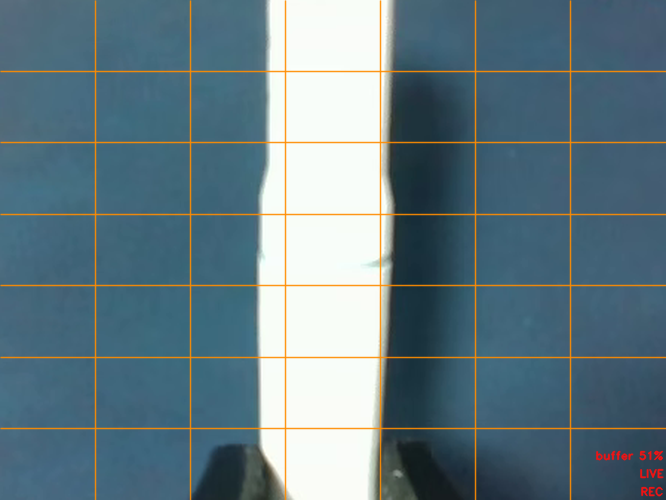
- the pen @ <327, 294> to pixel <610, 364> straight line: 7 cm.
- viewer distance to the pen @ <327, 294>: 11 cm.
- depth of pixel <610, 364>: 16 cm.
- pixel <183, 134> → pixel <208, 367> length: 4 cm.
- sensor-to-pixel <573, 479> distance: 16 cm.
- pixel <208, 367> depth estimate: 16 cm.
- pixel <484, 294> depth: 15 cm.
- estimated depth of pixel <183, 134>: 15 cm.
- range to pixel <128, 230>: 15 cm.
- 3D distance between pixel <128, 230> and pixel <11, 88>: 3 cm.
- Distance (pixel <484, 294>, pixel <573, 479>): 4 cm.
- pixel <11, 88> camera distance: 15 cm.
